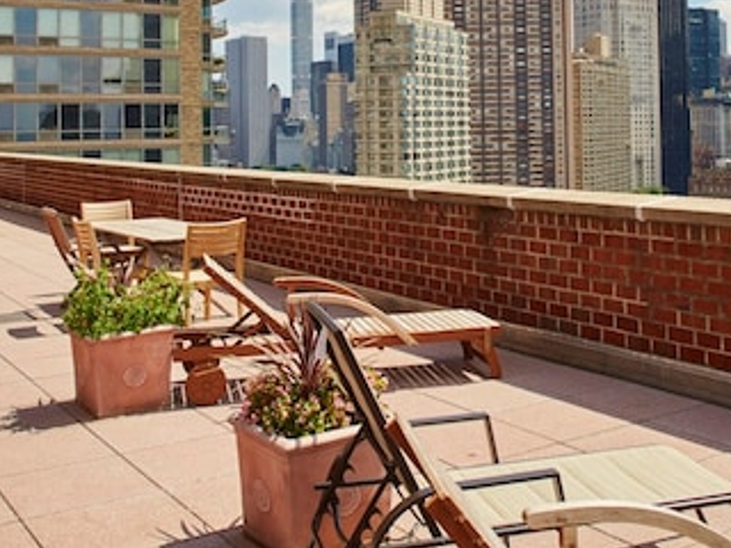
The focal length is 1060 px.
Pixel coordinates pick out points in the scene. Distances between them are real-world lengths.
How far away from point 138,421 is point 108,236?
16.4 feet

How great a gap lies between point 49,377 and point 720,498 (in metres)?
5.03

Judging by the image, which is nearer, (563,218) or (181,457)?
(181,457)

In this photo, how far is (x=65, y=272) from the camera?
1230 centimetres

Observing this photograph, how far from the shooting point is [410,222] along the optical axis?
890 cm

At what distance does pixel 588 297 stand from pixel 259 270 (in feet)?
16.7

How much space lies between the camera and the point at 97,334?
19.7 feet

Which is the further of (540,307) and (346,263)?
(346,263)

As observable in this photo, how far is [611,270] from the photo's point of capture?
681 cm

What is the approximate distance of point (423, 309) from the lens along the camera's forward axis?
865cm

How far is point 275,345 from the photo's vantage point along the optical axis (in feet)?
19.5

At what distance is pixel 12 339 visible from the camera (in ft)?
28.3

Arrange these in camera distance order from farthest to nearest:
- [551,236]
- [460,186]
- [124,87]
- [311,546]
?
[124,87], [460,186], [551,236], [311,546]

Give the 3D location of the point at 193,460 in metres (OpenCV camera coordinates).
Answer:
(-0.84, 0.92, 5.26)

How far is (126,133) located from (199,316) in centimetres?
5048

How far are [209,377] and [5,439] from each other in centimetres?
116

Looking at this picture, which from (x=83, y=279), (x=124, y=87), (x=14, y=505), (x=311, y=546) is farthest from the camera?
(x=124, y=87)

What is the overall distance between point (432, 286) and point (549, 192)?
4.80 feet

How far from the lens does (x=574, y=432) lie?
549 centimetres

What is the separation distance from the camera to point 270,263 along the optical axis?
11.2m

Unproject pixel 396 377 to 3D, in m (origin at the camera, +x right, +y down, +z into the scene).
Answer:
(0.20, 0.68, 6.95)

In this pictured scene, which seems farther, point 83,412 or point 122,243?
point 122,243

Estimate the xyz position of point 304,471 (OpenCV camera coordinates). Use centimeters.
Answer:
(-22, 73, 391)
